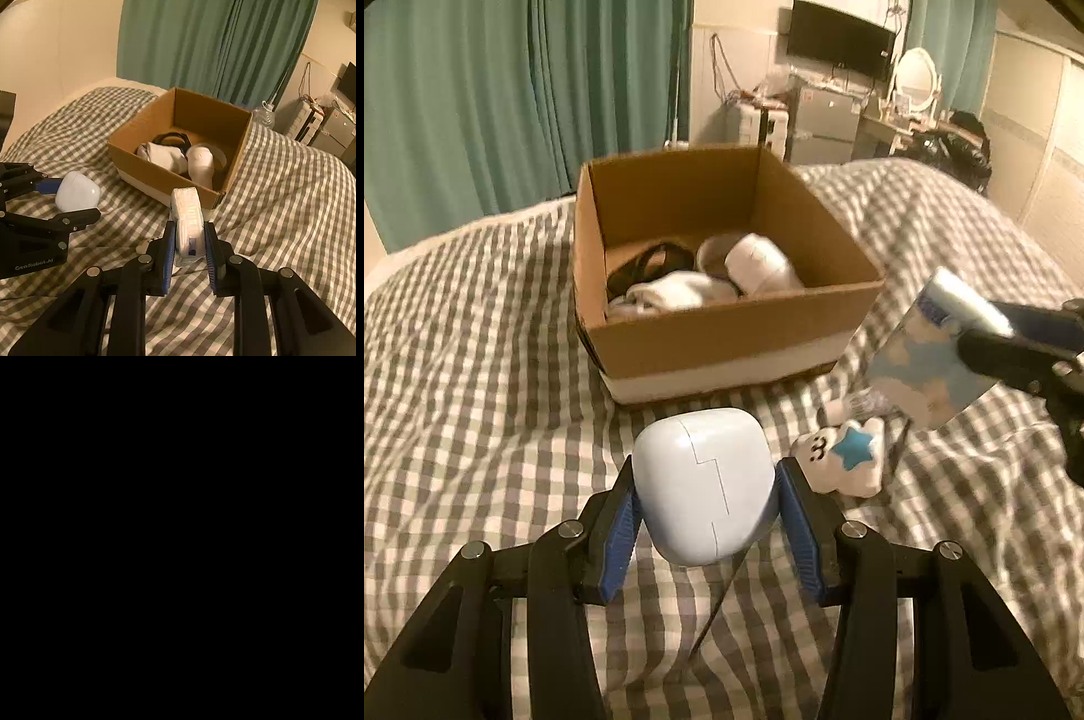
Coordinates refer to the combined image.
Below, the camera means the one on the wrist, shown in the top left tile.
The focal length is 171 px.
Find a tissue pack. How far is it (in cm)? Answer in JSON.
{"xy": [186, 218], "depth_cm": 11.1}
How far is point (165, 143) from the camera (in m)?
0.349
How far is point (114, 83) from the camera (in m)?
0.672
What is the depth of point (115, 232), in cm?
24.6
